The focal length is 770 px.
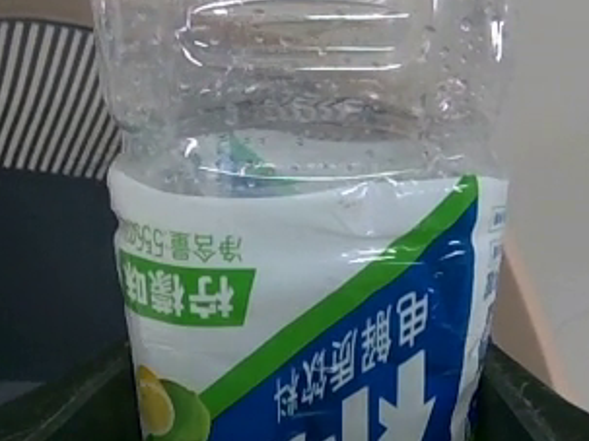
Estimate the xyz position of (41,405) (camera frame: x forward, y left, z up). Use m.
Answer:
(0.105, 0.035, -0.025)

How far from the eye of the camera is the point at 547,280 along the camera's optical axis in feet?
1.99

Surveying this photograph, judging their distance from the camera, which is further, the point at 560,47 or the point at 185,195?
the point at 560,47

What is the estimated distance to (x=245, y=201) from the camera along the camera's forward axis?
0.11 metres

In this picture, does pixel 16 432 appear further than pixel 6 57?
No

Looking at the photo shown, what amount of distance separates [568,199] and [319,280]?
517mm

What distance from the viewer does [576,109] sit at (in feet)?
1.84

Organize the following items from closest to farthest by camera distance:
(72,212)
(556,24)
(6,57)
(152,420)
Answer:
1. (152,420)
2. (6,57)
3. (72,212)
4. (556,24)

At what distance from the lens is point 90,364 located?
0.414ft

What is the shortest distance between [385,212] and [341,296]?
0.53 inches

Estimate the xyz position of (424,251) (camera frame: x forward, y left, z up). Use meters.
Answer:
(0.108, -0.019, -0.004)

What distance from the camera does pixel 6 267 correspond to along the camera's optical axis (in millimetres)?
388

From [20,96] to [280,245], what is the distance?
254 mm

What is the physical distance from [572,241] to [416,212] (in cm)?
51.9

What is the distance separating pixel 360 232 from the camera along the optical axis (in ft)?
0.35

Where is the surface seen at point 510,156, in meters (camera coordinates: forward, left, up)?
(0.606, -0.173, 0.051)

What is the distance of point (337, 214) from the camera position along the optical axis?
0.11m

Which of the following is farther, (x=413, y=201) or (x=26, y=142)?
(x=26, y=142)

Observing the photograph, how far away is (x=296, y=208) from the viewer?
10.7 cm

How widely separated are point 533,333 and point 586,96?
0.32 m

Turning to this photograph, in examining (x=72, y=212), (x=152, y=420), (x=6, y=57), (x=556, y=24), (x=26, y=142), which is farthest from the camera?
(x=556, y=24)

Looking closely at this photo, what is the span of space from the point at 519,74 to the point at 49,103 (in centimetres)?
37.7

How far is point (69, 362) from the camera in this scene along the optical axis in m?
0.45
